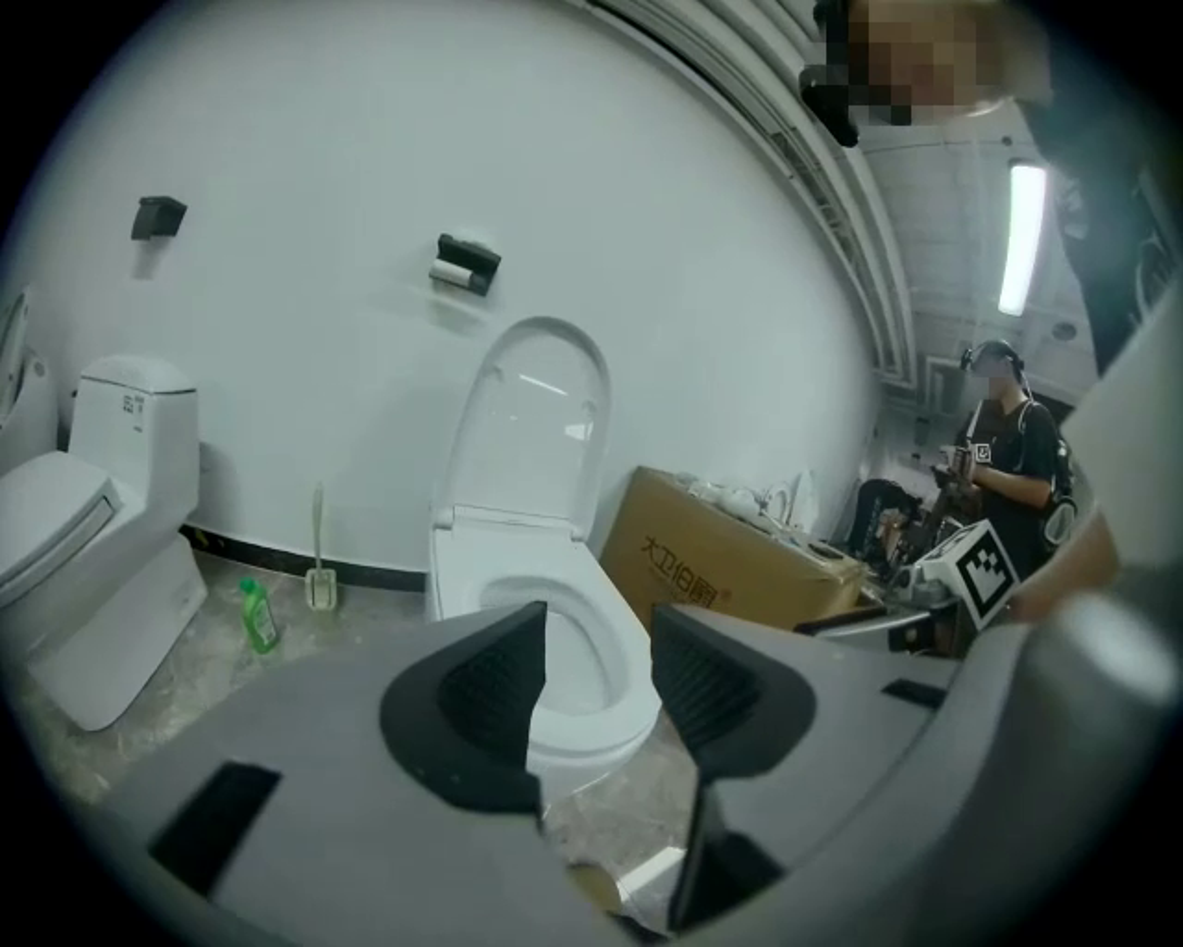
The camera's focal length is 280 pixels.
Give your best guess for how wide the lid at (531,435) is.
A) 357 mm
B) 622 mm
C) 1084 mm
A)
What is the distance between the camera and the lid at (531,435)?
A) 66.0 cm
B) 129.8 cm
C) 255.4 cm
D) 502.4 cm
A)
